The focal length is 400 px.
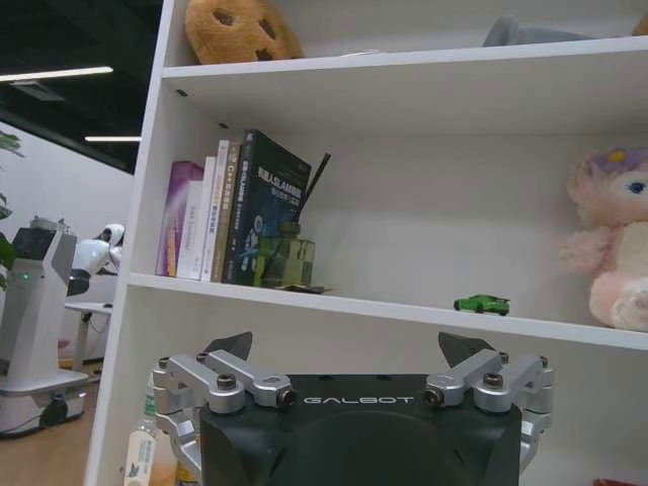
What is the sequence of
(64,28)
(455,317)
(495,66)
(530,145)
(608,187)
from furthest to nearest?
(64,28)
(530,145)
(608,187)
(495,66)
(455,317)

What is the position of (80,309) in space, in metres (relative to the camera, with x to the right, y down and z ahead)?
(-2.046, 0.506, 3.318)

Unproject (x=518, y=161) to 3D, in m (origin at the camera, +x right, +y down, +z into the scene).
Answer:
(0.348, -0.157, 0.711)

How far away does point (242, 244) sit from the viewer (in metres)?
0.647

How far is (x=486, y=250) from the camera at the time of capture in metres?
0.707

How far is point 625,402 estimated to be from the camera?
2.035 ft

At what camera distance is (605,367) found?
2.076 ft

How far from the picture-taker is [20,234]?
2.542 metres

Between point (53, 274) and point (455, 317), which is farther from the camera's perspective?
point (53, 274)

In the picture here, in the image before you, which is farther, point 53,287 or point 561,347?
point 53,287

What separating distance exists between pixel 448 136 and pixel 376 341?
41.1 centimetres

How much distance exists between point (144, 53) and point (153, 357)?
5.009m

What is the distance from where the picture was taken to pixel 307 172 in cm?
81.1

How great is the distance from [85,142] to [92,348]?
181.67 inches

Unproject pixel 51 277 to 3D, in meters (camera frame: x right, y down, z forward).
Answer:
(-1.738, 0.184, 2.515)

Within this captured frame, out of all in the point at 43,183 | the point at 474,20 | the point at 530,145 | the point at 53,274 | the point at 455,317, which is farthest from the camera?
the point at 43,183

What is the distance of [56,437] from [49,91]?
18.692 feet

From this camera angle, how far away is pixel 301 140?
2.762 ft

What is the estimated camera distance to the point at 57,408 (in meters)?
2.585

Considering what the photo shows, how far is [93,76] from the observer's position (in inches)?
231.65

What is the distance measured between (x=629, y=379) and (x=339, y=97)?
644mm

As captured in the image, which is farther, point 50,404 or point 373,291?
point 50,404

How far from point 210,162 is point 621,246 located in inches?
24.88
